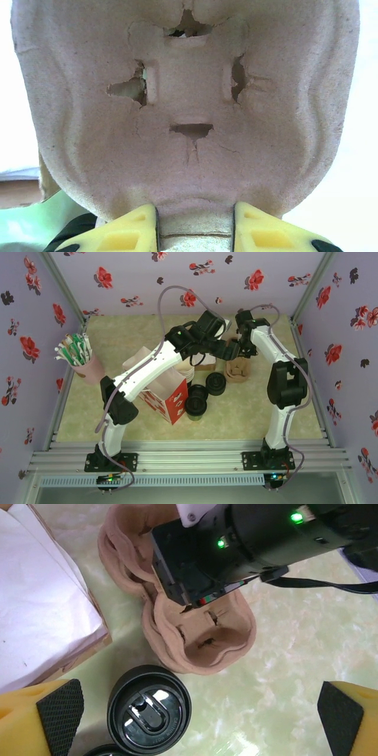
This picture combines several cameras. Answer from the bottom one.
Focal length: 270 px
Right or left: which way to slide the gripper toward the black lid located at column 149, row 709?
Left.
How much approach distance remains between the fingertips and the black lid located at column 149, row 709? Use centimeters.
About 10.6 cm.
